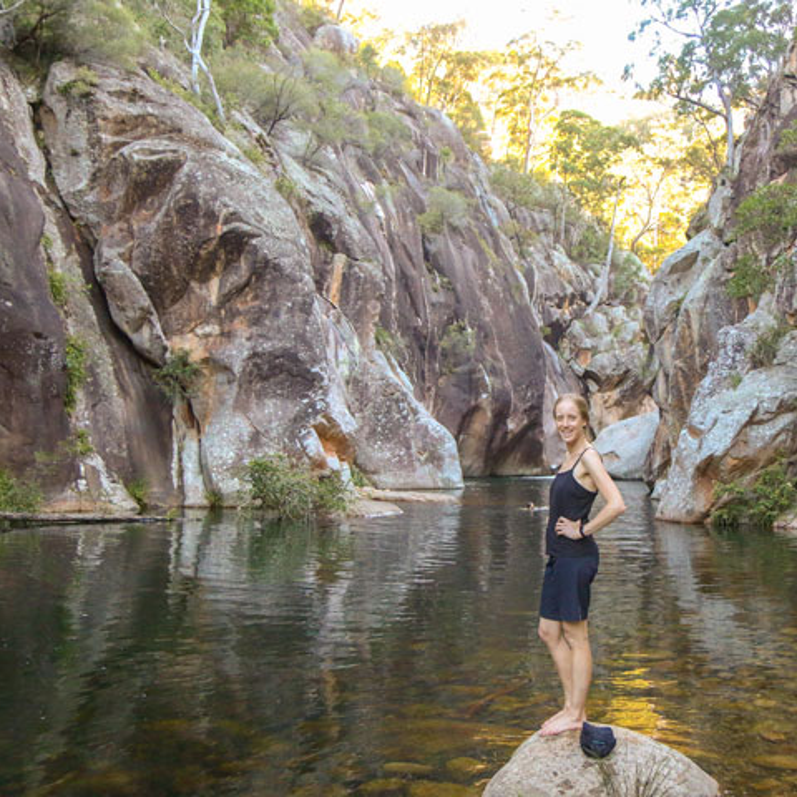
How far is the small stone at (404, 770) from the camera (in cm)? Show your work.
Edge pixels: (382, 766), (432, 772)
Physical span ≈ 28.2 cm
Span in the image = √((432 − 382)² + (772 − 766)²) = 50 px
Focal length ≈ 860 px
Distance = focal length × physical span ÷ span in the image = 860 × 28.2 ÷ 50 = 485.0 cm
